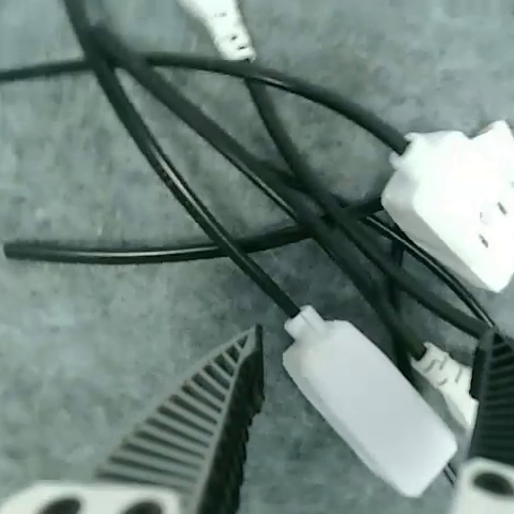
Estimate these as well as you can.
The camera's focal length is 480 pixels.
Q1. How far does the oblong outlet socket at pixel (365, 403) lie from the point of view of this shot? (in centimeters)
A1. 12.3 centimeters.

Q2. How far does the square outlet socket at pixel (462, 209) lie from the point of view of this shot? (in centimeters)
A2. 13.6 centimeters.

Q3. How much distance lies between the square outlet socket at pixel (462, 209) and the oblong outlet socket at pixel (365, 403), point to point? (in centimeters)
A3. 6.0 centimeters.

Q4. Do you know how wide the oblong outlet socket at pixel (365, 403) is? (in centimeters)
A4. 2.3 centimeters.

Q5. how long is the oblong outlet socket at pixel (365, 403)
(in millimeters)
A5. 54 millimeters.

